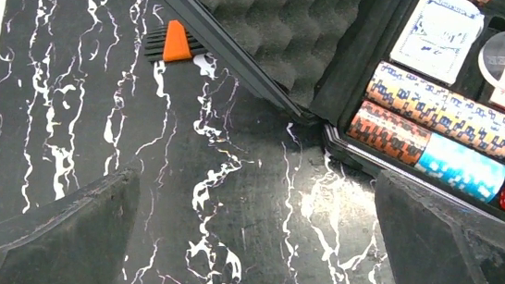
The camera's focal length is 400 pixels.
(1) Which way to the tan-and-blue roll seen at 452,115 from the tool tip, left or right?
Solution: Right
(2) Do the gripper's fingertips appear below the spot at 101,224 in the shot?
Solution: No
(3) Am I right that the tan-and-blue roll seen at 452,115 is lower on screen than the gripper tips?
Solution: No
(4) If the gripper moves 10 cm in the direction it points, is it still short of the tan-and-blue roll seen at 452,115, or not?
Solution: Yes
